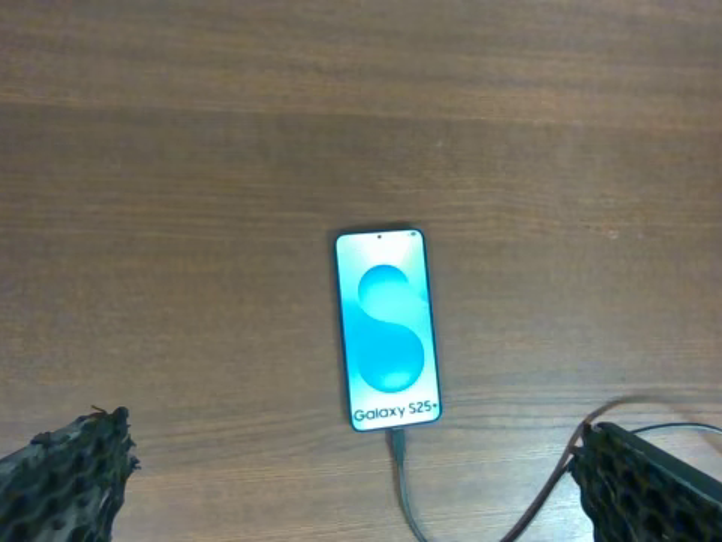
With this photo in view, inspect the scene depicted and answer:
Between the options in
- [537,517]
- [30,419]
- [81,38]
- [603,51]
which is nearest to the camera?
[30,419]

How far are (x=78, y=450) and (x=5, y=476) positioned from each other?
1.8 cm

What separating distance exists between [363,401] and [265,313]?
0.10 meters

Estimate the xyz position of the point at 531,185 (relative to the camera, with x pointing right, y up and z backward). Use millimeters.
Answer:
(153, 76, -437)

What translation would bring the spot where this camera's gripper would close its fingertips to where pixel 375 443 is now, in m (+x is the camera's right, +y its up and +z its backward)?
(0.012, -0.105, -0.299)

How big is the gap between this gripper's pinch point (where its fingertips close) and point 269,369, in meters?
0.30

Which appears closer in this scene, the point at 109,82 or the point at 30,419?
the point at 30,419

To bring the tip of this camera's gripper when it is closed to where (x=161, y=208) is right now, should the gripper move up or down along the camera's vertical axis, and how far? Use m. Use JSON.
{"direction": "up", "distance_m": 0.082}

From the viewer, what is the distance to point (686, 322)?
456 mm

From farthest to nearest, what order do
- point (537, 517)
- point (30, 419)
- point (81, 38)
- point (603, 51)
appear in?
1. point (603, 51)
2. point (537, 517)
3. point (81, 38)
4. point (30, 419)

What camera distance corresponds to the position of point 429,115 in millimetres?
424

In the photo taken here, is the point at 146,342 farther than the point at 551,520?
No

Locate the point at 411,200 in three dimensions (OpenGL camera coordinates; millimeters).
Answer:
(43, 59, -415)

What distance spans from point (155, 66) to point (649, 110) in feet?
1.47

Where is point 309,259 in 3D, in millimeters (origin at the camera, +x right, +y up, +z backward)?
(-42, 9, -395)

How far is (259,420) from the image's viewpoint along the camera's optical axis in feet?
1.24

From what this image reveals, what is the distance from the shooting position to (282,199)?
15.56 inches

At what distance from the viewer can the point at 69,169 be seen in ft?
1.21

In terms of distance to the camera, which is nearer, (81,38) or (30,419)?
(30,419)

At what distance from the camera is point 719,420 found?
1.492 ft

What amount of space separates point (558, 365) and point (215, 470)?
0.980 ft

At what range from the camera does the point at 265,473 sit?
1.236ft

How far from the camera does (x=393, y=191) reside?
0.41 metres

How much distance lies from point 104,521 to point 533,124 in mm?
444

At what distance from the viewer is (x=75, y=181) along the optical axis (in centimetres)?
36.7

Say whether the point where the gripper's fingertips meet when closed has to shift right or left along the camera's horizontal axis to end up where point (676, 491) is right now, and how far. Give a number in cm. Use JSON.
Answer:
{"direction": "right", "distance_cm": 4.8}

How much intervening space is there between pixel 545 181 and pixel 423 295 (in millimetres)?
158
